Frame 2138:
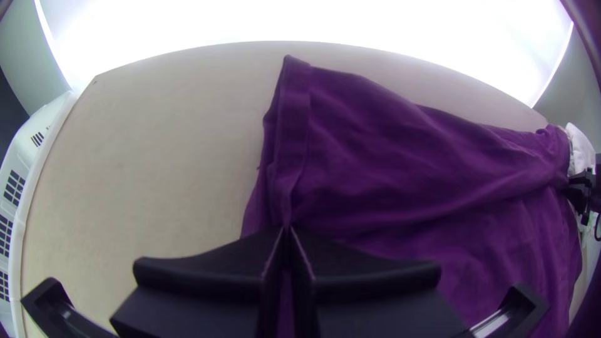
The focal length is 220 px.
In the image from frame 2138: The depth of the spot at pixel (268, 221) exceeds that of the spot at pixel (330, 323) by 85 millimeters.
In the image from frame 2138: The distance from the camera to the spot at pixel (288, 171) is 122 millimeters.
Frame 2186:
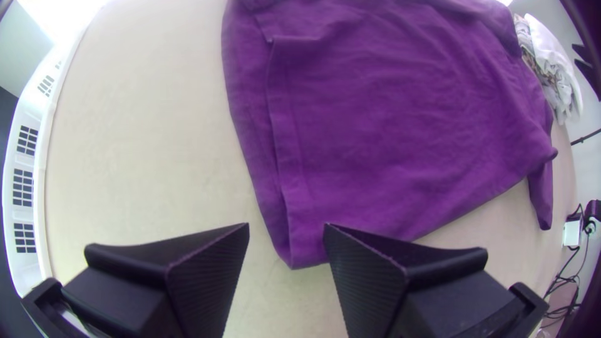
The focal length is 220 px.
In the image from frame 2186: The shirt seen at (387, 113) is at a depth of 154 millimeters.
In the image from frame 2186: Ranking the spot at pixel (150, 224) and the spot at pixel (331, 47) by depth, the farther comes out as the spot at pixel (331, 47).
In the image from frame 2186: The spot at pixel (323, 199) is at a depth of 143 millimeters.
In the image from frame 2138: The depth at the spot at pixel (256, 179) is 127 millimeters.
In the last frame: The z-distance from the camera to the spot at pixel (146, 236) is 138 millimeters.
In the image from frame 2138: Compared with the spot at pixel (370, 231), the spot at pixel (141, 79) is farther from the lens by 86 millimeters.
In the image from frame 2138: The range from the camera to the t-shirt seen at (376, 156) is 130 millimeters.
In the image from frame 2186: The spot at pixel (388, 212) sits 141 millimeters from the camera.
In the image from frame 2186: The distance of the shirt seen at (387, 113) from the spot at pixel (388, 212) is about 77 millimeters.
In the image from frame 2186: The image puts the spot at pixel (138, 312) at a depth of 30 millimeters.
